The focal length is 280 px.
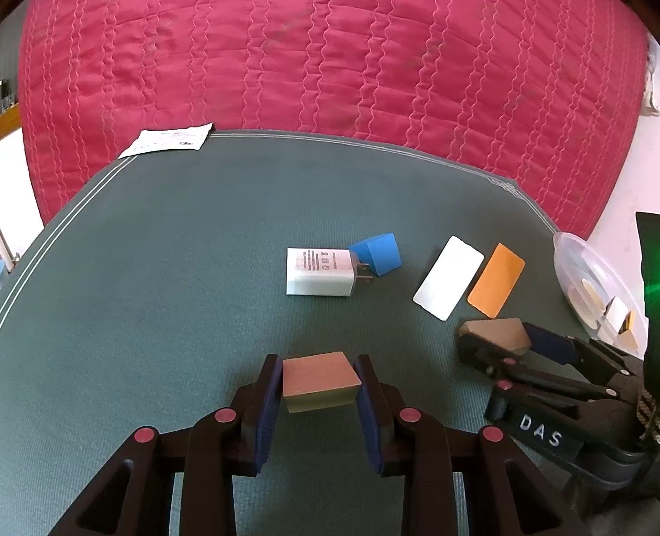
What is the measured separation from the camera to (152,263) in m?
0.183

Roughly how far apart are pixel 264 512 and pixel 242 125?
52.2 centimetres

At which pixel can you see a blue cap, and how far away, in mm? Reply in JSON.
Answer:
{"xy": [377, 252], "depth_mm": 209}

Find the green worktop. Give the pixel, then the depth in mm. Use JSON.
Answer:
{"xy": [160, 288], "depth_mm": 168}

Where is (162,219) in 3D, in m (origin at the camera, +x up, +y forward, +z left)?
(0.049, 0.225, 0.157)

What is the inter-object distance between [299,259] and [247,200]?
12.4 cm

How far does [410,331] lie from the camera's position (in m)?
0.177

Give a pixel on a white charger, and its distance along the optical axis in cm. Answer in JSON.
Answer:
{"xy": [318, 272], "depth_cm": 17.1}

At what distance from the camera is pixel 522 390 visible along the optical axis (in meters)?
0.089

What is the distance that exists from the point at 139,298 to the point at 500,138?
0.664 meters

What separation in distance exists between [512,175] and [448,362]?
58.0 cm

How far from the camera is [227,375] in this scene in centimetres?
13.4

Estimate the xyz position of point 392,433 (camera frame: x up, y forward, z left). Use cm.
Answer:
(-4.6, 6.7, -1.8)

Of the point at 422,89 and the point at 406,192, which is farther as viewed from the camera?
the point at 422,89

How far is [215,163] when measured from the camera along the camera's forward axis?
0.324 m

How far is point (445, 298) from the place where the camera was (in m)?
0.187

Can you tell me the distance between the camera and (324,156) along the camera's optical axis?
38.0 centimetres

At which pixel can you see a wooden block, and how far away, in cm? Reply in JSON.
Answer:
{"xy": [319, 378], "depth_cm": 10.1}

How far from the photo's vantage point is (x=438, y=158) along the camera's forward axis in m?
0.481

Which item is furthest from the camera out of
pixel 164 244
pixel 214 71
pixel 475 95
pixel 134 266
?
pixel 475 95
